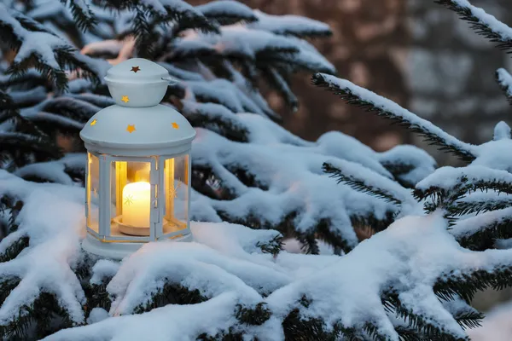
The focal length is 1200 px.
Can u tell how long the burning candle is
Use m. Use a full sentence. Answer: The longest side of the burning candle is approximately 0.05 meters.
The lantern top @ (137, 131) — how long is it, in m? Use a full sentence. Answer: The length of the lantern top @ (137, 131) is about 0.13 meters.
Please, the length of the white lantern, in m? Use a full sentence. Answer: At its longest, the white lantern measures roughly 0.22 meters.
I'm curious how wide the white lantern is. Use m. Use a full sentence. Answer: The true width of the white lantern is 0.12 meters.
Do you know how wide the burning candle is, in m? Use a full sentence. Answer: The burning candle is approximately 0.03 meters in width.
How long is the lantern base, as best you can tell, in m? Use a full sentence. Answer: The length of the lantern base is about 0.12 meters.
